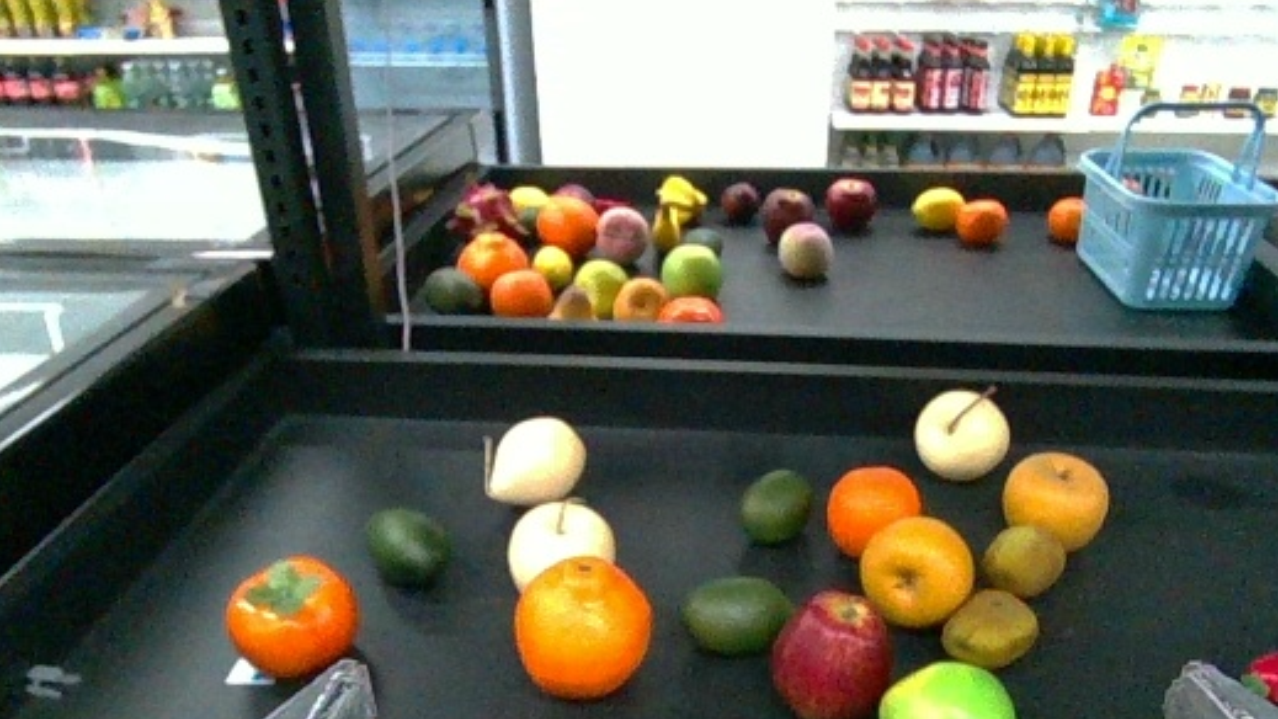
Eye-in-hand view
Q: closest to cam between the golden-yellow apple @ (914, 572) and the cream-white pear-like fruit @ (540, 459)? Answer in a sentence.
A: The golden-yellow apple is in front.
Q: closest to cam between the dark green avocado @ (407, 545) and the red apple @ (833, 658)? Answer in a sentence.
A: That's the red apple.
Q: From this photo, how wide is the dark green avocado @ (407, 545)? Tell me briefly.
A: Maybe 6.7 cm.
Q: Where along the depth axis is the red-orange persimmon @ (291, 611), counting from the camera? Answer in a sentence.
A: The depth is 68.2 cm.
